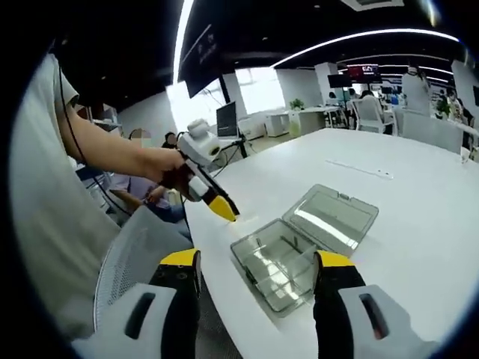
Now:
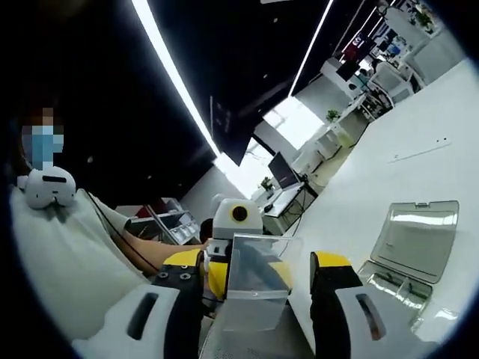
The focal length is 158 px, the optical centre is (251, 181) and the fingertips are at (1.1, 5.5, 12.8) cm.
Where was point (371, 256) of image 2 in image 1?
[283, 217]
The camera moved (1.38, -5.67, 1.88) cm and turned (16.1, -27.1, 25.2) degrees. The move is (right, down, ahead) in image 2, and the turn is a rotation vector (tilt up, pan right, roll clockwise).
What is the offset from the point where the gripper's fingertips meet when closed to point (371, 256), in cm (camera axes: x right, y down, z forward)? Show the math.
In image 1: (283, 217)
Lens distortion: too large to triangulate
Depth ≈ 20.7 cm
Right of the camera ≈ 22.5 cm
Down from the camera ≈ 13.9 cm
Offset = (right, down, depth) − fingertips = (22.5, 13.9, 20.7) − (1.1, 5.5, 12.8) = (21.4, 8.4, 7.9) cm
Would the fingertips close on that exact spot? no
